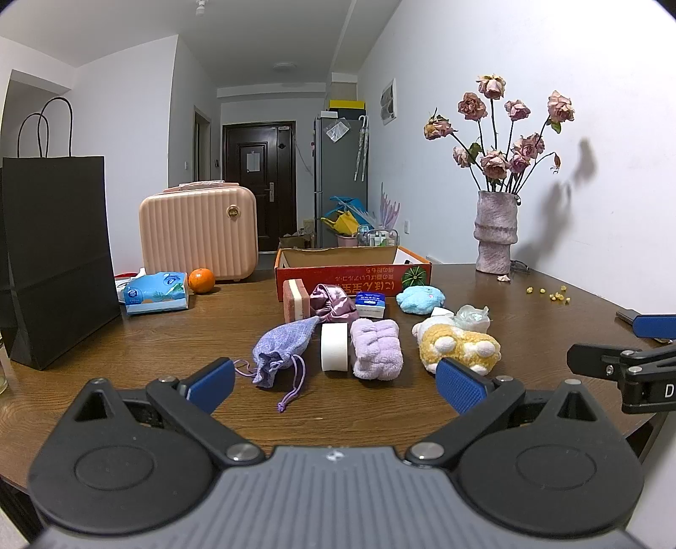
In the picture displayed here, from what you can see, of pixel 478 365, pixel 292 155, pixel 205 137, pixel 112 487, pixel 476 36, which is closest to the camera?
pixel 112 487

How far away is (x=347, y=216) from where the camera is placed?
298.8 cm

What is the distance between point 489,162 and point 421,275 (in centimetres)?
32.4

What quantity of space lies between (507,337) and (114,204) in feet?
10.902

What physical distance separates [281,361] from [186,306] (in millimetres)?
357

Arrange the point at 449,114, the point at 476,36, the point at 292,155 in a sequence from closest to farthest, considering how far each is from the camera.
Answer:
the point at 476,36, the point at 449,114, the point at 292,155

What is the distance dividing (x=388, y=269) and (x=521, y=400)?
0.569 meters

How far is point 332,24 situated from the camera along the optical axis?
7.733 ft

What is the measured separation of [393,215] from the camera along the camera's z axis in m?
2.506

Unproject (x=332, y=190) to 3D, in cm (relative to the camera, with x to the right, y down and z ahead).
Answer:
(-4.3, -98.0, 327.9)

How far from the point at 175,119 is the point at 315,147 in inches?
59.81

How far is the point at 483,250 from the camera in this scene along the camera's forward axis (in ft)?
2.841

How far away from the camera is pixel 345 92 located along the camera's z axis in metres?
3.544

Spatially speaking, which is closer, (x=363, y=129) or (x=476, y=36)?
(x=476, y=36)

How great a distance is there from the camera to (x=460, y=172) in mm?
1407

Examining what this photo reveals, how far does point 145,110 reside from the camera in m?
2.303

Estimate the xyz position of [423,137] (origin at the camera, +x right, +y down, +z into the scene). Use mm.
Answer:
(546, -917, 1792)

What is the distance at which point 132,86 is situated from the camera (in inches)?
86.32

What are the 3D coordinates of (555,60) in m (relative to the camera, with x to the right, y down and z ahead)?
(0.689, -0.698, 0.618)

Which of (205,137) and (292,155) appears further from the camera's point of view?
(292,155)

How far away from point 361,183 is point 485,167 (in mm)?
2756

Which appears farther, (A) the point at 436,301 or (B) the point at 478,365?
(A) the point at 436,301

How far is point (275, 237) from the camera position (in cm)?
512.4
